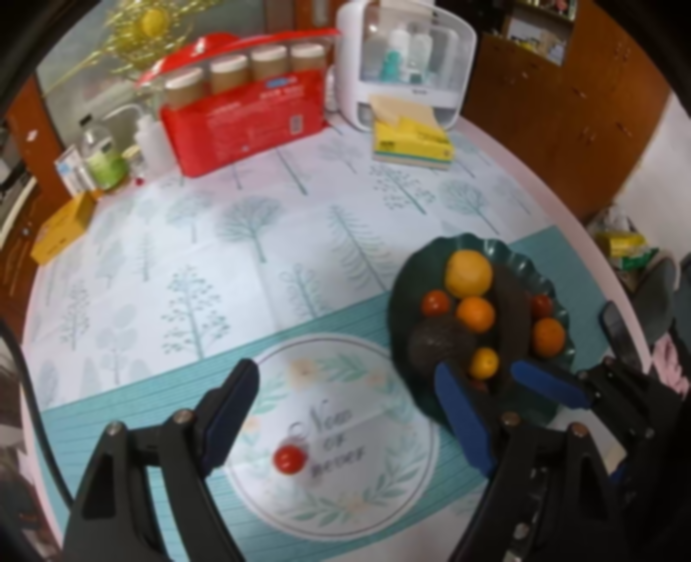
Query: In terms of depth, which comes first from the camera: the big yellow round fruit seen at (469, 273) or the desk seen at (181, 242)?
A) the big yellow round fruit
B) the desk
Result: A) the big yellow round fruit
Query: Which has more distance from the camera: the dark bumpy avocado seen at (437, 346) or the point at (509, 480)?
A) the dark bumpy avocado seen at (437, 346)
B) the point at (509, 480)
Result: A) the dark bumpy avocado seen at (437, 346)
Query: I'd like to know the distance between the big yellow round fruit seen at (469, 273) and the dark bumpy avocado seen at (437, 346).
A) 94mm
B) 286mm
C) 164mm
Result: A) 94mm
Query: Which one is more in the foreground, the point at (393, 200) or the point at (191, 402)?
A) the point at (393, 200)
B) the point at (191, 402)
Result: B) the point at (191, 402)
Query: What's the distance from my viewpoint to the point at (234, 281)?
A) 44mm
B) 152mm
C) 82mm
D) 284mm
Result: D) 284mm
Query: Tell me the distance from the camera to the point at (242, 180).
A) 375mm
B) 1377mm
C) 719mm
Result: A) 375mm
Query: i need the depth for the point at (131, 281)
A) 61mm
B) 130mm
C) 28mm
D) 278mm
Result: D) 278mm
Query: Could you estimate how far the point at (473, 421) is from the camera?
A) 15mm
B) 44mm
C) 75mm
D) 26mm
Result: C) 75mm
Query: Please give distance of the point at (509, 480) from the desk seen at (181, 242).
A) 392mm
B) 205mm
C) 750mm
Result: A) 392mm
